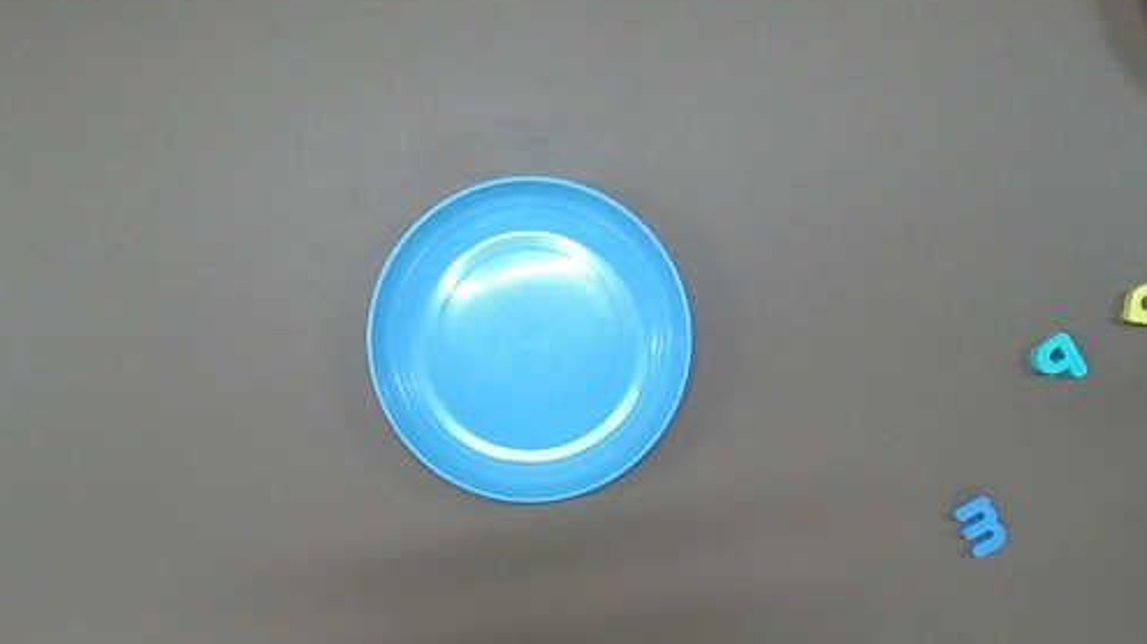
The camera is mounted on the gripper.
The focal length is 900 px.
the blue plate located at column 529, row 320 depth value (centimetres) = 56.3
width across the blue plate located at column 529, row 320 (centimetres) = 19.7
